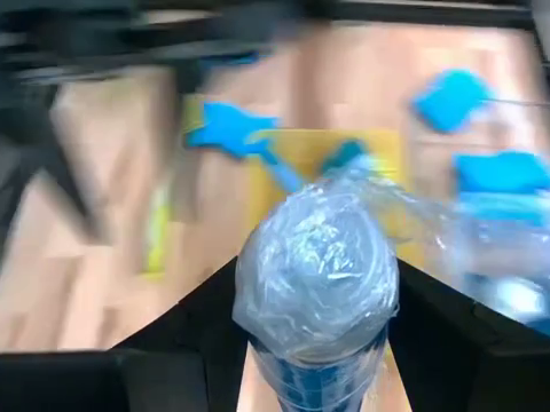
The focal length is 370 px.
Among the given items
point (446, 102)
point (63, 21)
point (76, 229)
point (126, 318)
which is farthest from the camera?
point (446, 102)

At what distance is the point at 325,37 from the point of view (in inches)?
23.85

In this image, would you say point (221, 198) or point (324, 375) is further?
point (221, 198)

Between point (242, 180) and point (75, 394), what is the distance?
0.47 m

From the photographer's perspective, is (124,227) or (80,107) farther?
(80,107)

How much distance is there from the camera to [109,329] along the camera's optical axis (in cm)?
42.6

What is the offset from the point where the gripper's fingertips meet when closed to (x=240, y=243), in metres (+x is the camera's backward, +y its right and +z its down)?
(-0.356, -0.056, 0.028)

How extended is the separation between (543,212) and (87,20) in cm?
37.4

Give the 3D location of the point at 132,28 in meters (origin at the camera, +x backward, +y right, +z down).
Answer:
(-0.162, -0.062, -0.077)

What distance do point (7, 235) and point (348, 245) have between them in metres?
0.53

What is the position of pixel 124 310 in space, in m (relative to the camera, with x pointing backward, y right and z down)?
(-0.434, -0.174, 0.121)

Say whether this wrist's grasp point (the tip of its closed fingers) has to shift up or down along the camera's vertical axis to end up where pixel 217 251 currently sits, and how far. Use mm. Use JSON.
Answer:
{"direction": "down", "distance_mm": 38}

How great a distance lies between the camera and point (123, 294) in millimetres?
442

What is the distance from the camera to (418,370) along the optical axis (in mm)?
83

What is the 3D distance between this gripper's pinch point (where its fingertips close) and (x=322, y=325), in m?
0.04

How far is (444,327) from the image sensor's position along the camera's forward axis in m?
0.07

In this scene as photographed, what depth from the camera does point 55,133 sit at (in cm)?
16.9

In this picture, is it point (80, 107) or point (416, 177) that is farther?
point (80, 107)

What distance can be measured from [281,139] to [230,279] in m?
0.38

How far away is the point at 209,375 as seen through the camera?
6.4 cm

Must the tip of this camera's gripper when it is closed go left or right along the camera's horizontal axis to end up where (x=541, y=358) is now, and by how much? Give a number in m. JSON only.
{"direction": "right", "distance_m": 0.021}

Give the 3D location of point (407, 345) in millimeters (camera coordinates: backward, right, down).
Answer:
(-85, 31, 32)

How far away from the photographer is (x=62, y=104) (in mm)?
553

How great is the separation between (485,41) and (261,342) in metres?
0.70

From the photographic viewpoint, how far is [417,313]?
0.08 meters

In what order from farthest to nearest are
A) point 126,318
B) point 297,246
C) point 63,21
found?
point 126,318 > point 63,21 > point 297,246

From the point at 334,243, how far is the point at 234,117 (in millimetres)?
469
